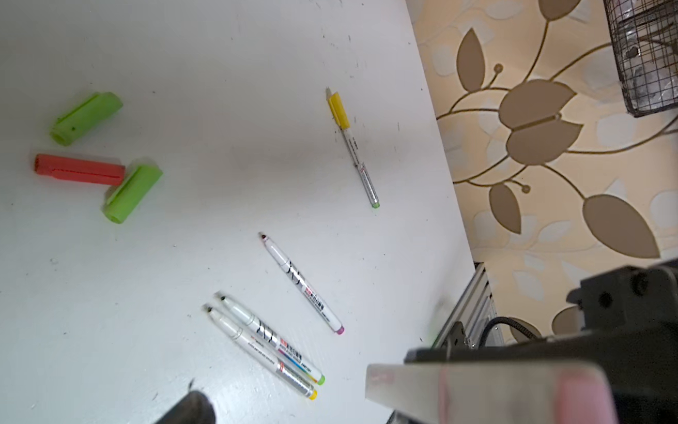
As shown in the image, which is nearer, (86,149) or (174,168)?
(86,149)

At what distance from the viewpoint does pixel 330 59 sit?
427 millimetres

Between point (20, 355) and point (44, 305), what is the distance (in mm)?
23

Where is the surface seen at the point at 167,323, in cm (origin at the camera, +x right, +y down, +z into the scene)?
(-11.1, 6.9, 24.2)

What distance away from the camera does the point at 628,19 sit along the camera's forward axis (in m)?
0.417

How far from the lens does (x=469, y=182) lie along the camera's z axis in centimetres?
71.2

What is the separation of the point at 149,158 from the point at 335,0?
32.8 cm

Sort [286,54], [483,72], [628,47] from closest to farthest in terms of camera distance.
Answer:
[286,54] < [628,47] < [483,72]

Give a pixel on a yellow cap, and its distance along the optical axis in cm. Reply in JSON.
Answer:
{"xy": [337, 109], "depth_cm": 40.7}

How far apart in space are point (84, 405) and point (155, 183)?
0.127 metres

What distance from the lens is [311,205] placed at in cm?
36.1

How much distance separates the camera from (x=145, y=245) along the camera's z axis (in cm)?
24.1

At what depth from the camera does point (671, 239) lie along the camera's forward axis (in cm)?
52.7

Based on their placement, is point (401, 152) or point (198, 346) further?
point (401, 152)

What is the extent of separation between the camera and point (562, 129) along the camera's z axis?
587mm

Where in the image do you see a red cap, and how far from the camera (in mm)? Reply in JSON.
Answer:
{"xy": [77, 169], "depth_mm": 215}

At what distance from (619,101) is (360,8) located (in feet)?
1.473

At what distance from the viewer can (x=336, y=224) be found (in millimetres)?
385

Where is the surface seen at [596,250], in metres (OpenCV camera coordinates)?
(0.487, 0.068, 0.600)
